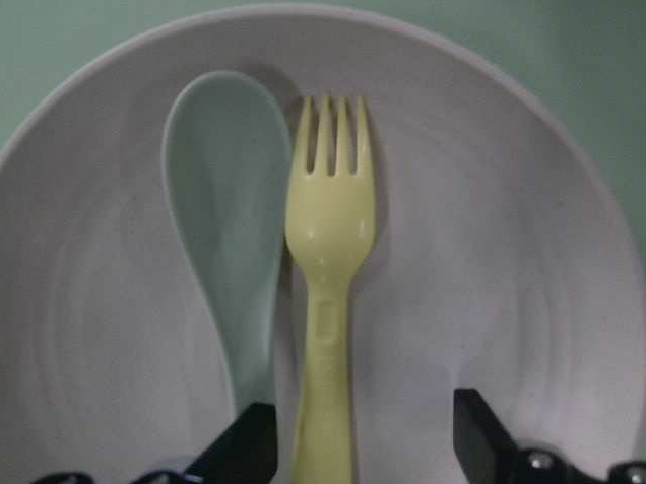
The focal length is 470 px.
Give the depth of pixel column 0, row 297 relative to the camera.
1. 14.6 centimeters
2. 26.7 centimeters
1
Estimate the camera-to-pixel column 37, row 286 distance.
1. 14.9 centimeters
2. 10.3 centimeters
1
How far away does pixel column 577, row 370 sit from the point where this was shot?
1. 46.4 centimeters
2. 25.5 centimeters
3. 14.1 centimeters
3
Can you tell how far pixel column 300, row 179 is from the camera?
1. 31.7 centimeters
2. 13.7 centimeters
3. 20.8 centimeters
2
